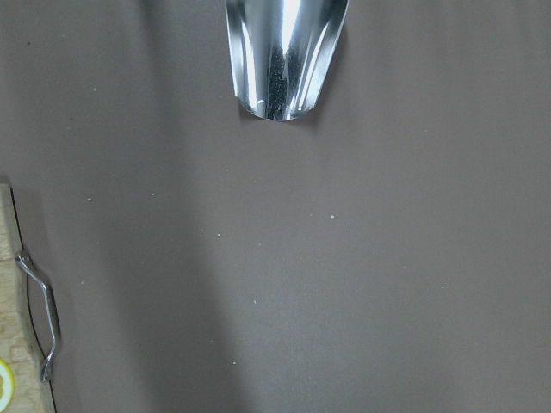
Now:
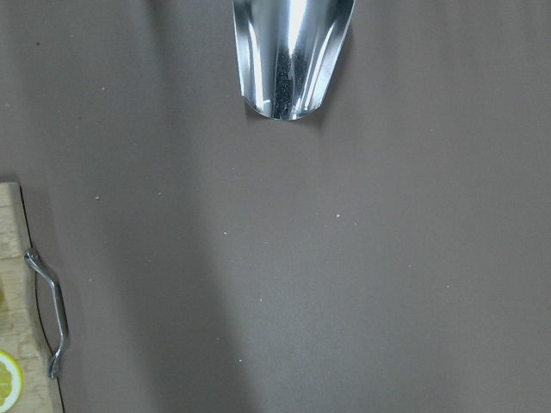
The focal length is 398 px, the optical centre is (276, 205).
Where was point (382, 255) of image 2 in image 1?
[377, 256]
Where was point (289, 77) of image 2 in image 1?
[283, 78]
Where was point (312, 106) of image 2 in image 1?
[306, 106]
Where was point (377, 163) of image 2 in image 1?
[371, 163]
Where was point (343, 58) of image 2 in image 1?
[337, 59]
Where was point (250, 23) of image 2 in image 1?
[244, 23]
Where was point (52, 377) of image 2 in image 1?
[44, 380]
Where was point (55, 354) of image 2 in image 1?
[47, 358]
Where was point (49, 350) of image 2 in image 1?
[41, 353]
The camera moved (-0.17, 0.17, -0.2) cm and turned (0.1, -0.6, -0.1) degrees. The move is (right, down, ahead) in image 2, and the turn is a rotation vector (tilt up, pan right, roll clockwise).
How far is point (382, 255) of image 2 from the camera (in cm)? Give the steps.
In image 1: (377, 256)
Lens distortion: small
Corrected for the turn = (377, 256) rotated by (-0.1, 0.6, 0.1) degrees = (381, 257)
Disparity in y = 257 − 255 = 2 px, too small to triangulate
Estimated depth ≈ 36.1 cm
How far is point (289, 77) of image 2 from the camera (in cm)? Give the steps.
In image 1: (283, 78)
Lens distortion: small
Corrected for the turn = (283, 78) rotated by (-0.1, 0.6, 0.1) degrees = (287, 79)
Disparity in x = 287 − 289 = -2 px, too small to triangulate
Estimated depth ≈ 32.8 cm
